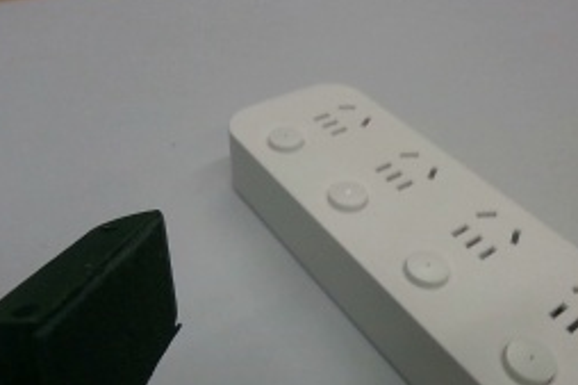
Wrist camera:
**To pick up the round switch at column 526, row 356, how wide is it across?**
0.014 metres

